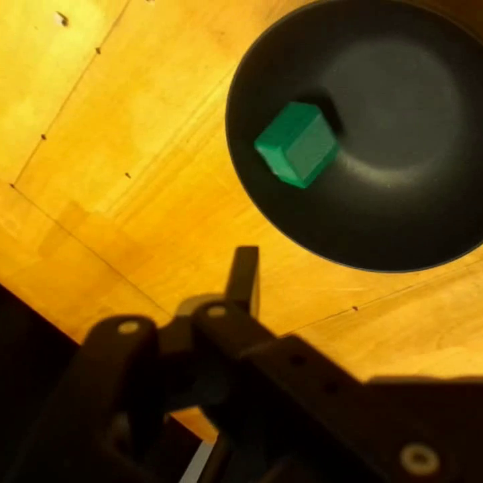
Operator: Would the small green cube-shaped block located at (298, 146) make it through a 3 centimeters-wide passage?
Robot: no
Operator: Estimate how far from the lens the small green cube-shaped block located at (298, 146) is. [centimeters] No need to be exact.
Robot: 31 centimeters
